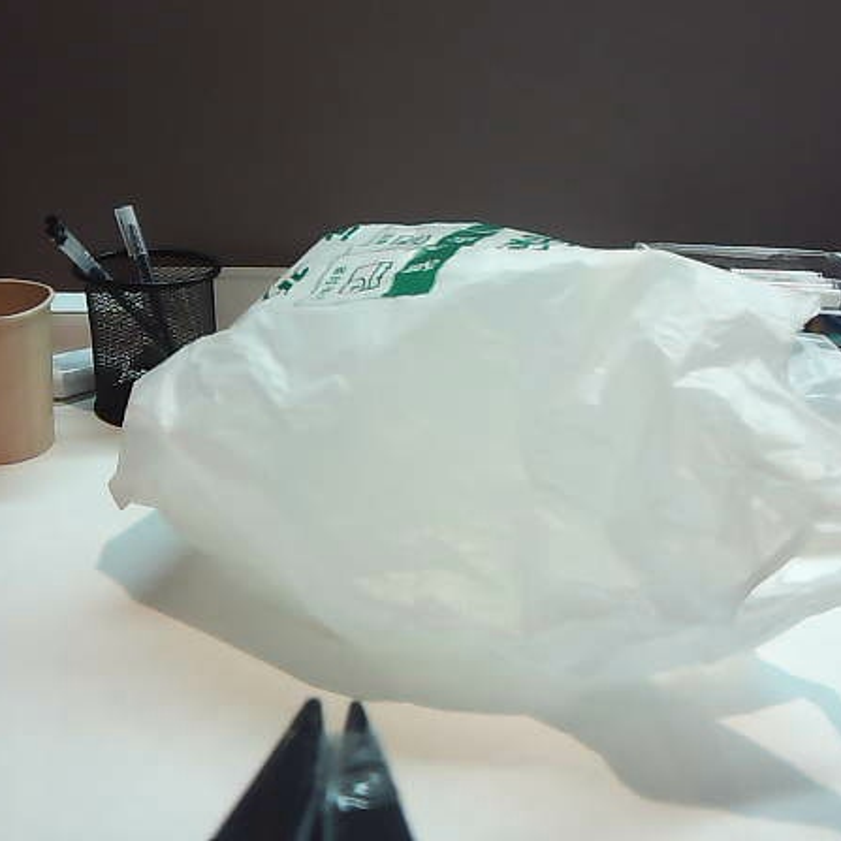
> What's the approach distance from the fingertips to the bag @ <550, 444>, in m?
0.20m.
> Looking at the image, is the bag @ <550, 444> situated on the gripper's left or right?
Right.
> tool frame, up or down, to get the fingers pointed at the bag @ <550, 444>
Down.
